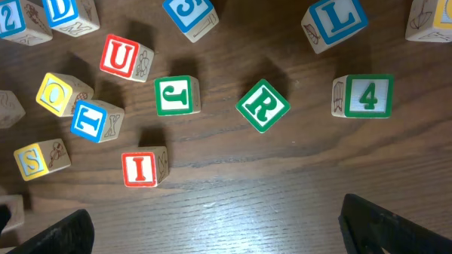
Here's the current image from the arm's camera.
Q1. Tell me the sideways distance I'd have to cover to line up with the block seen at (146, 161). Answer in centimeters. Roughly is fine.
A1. Left by 5 cm.

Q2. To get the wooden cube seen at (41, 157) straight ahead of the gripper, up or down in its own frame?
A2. Down.

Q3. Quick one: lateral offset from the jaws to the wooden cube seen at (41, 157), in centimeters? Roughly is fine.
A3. Left by 15 cm.

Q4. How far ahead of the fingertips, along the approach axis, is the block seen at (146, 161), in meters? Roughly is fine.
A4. About 0.10 m.

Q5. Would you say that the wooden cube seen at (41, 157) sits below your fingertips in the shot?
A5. No.

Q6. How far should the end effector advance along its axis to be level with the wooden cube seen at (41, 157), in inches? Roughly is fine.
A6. About 5 in.

